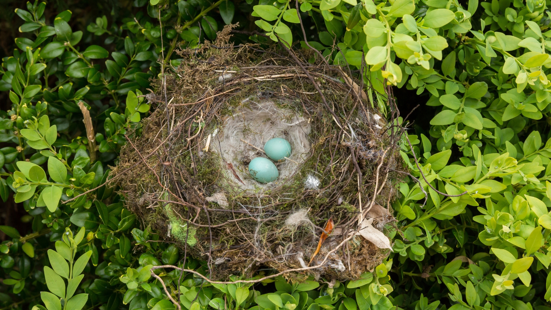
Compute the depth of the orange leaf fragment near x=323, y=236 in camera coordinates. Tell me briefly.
Close to 28.4 cm.

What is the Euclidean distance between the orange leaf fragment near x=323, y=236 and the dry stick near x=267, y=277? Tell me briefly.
Somewhere around 4.7 cm.

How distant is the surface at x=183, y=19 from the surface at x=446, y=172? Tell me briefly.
roughly 20.3 cm

